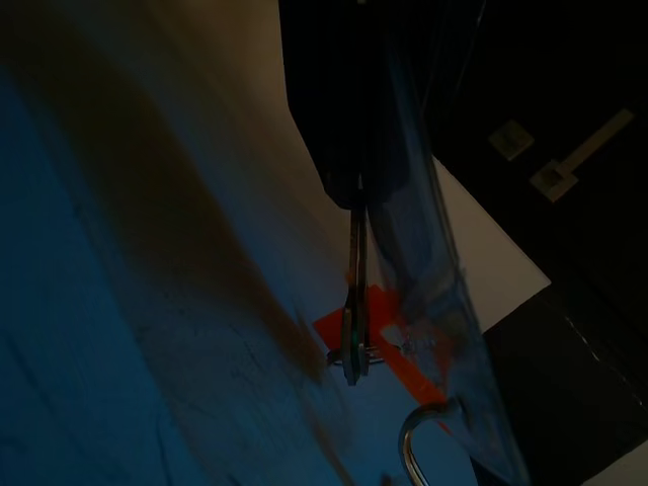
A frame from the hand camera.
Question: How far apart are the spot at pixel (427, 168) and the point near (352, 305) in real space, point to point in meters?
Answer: 0.050

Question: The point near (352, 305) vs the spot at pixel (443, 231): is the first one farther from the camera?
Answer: Yep.

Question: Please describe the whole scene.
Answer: The photo is dim, with a blue surface on the left and dark, blocky shapes on the right. A dark arm with narrow metal tips reaches down from the top towards an orange-red piece, and a clear sheet or panel stands beside it. A shiny curved piece of metal is near the bottom.

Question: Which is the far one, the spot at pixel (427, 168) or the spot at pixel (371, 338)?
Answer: spot at pixel (371, 338)

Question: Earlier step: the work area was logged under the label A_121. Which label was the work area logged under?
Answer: The work area was logged under the label A_121.

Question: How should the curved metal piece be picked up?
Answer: Grip it gently by its smooth curved part and lift slowly, in case it is attached to something.

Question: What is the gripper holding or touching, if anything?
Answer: Possibly a small metal wire or coil

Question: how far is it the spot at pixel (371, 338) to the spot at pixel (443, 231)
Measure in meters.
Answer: 0.047

